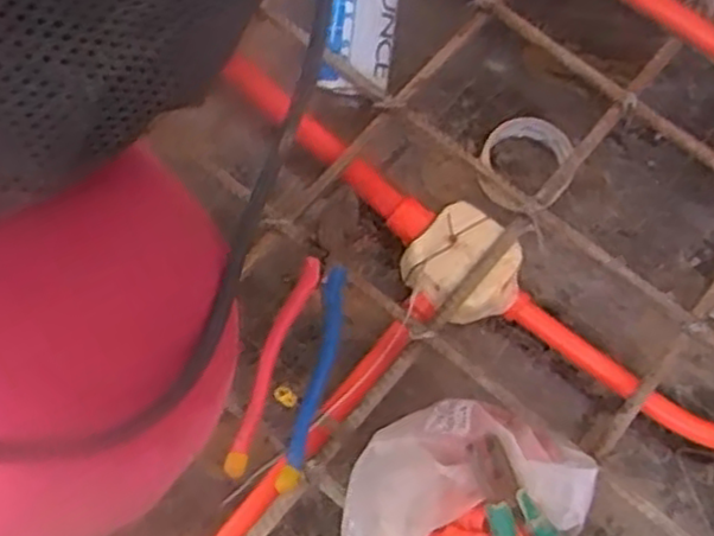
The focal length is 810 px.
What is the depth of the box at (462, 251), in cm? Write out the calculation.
Opposite edges: (421, 232), (512, 304)
Actual size ≈ 10.3 cm
Size in pixels = sqrt((512 - 421)^2 + (304 - 232)^2) = 116 px
Distance = focal length * actual size / size in pixels = 810 * 10.3 / 116 = 71.9 cm
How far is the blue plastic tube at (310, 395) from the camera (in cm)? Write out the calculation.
Opposite edges: (342, 266), (290, 489)
Actual size ≈ 18.1 cm
Size in pixels = sqrt((342 - 290)^2 + (489 - 266)^2) = 229 px
Distance = focal length * actual size / size in pixels = 810 * 18.1 / 229 = 64.0 cm
